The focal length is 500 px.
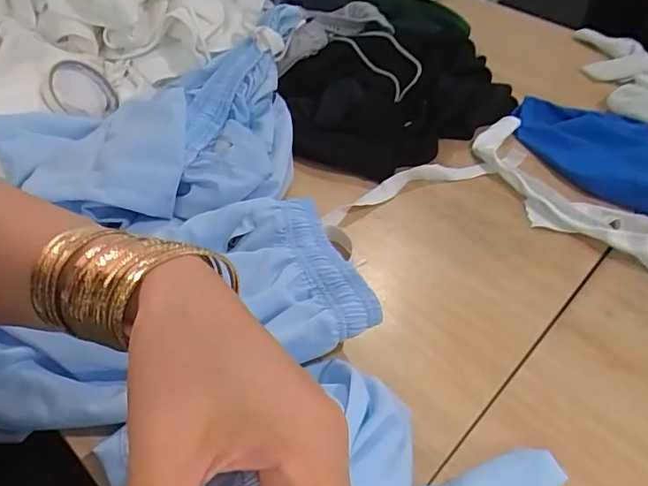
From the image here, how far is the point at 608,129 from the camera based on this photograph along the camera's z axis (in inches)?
27.51

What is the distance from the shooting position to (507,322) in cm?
46.2

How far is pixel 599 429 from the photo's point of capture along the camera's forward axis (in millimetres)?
395

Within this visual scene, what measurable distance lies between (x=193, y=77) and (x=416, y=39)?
34.9 cm

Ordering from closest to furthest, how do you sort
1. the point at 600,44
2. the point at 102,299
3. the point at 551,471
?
the point at 102,299
the point at 551,471
the point at 600,44

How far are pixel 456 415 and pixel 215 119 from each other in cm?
42.7

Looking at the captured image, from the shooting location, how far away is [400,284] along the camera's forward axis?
48.4cm

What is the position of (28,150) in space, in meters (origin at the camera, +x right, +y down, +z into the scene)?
(-0.298, -0.093, 0.506)

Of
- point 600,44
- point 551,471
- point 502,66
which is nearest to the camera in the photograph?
point 551,471

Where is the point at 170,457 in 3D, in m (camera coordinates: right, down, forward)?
(-0.043, 0.060, 0.140)

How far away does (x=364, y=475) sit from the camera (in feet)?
0.926

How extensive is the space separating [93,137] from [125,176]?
0.268ft

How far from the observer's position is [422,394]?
40.7cm

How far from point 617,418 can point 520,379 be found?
0.081 meters

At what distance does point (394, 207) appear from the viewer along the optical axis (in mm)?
577

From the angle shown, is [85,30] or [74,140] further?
[85,30]

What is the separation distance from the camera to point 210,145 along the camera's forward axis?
1.851 ft

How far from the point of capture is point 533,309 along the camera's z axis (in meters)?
0.476

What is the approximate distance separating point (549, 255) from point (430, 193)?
0.154 meters

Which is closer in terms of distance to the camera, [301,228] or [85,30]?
[301,228]

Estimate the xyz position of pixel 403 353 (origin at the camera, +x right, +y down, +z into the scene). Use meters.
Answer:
(0.070, 0.097, 0.434)

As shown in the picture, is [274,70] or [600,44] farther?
[600,44]

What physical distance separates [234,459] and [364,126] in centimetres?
54.7
